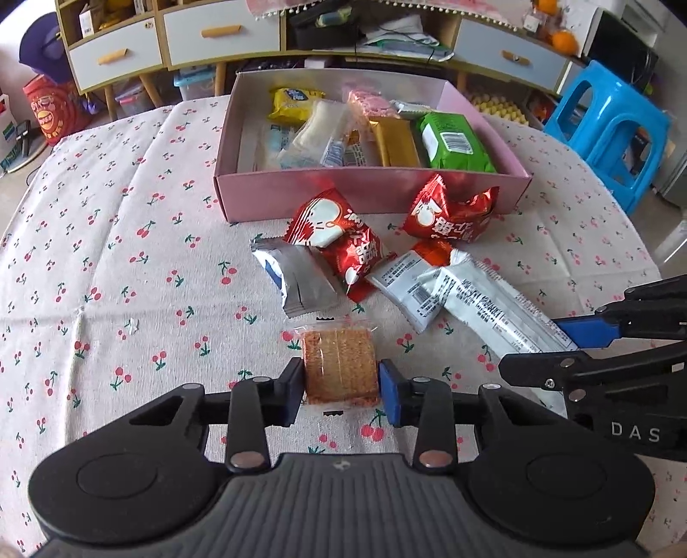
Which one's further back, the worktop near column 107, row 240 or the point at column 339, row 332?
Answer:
The worktop near column 107, row 240.
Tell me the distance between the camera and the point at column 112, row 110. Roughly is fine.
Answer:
82 centimeters.
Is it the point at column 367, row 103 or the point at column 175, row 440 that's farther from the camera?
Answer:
The point at column 367, row 103.
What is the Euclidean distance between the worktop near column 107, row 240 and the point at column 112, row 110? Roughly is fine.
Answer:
111 centimeters.
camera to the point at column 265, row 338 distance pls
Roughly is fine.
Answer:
18 centimeters.
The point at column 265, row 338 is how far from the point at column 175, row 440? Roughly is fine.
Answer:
12 centimeters.
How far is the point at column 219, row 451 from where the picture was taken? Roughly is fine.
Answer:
14 centimeters.
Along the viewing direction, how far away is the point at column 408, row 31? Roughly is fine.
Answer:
75 centimeters.
